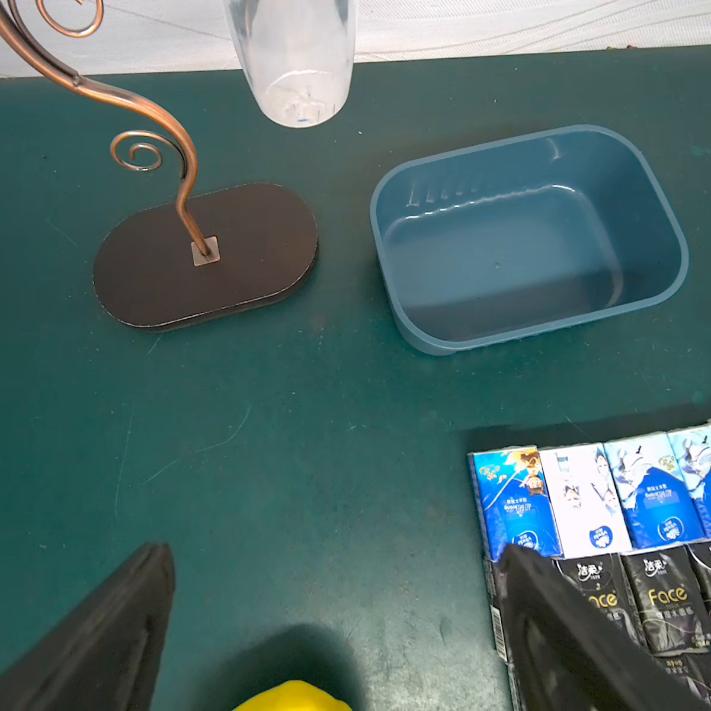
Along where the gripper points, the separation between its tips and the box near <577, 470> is 17cm.
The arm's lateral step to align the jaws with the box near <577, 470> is 18cm right.
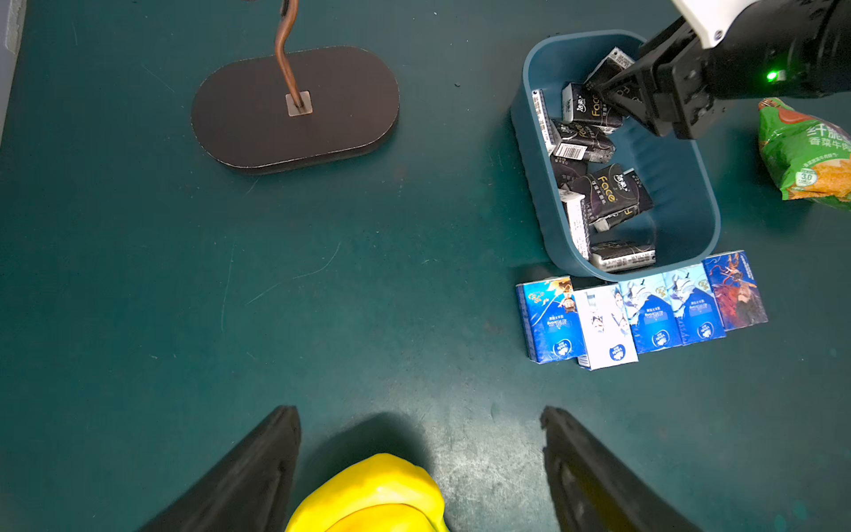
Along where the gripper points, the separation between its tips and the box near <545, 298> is 19cm.
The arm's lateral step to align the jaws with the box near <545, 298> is 12cm right.
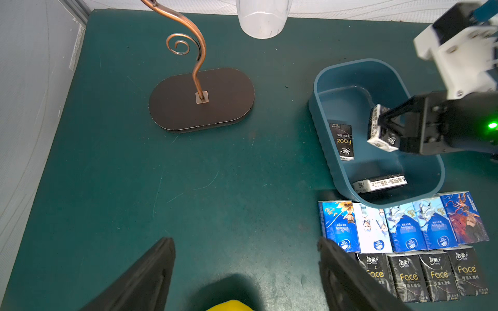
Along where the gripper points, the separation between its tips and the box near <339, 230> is 14cm.
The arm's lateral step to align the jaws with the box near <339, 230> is 15cm right.
